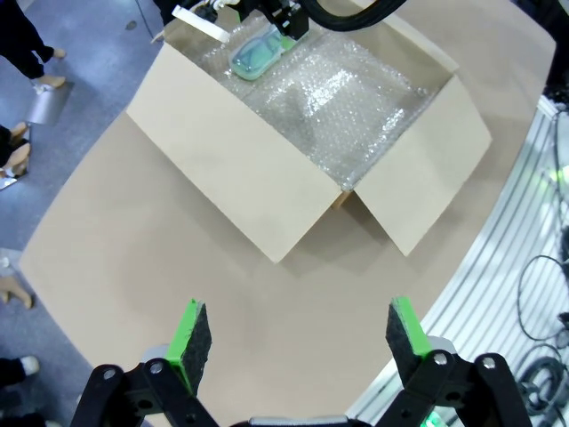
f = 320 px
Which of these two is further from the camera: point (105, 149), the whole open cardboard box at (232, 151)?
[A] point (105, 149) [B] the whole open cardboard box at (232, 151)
A
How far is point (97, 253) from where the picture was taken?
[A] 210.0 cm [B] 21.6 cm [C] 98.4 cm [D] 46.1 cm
D
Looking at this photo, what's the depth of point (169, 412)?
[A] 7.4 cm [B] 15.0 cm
A
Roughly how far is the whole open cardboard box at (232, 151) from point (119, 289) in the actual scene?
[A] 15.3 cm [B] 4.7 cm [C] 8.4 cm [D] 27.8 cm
D
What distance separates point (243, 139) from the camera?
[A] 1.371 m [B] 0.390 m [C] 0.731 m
B
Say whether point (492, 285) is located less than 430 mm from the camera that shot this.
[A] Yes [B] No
B
